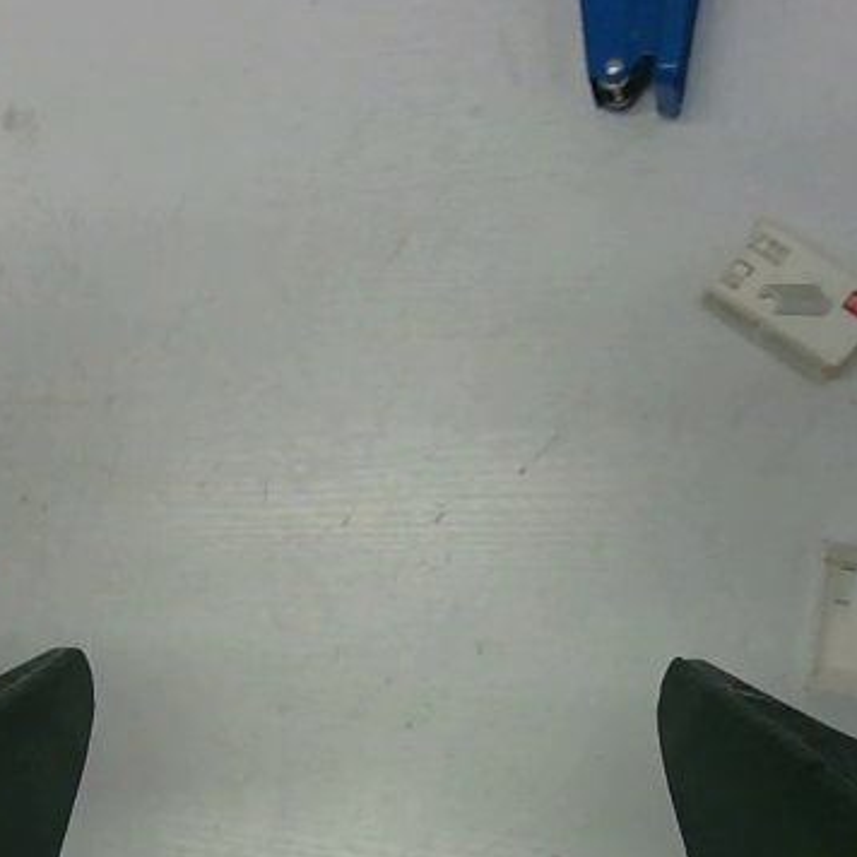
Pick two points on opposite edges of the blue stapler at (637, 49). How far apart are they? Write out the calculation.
Actual size ≈ 3.6 cm
Edge pixels: (586, 49), (689, 49)
Size in pixels = 689 - 586 = 103 px
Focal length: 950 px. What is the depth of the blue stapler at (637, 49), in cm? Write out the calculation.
Depth = focal length × actual size / size in pixels = 950 × 3.6 / 103 = 33.2 cm
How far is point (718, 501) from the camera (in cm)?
33.9
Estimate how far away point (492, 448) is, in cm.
35.9
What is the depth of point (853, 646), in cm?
32.5
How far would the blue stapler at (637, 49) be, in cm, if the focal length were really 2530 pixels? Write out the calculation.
Depth = focal length × actual size / size in pixels = 2530 × 3.6 / 103 = 88.4 cm
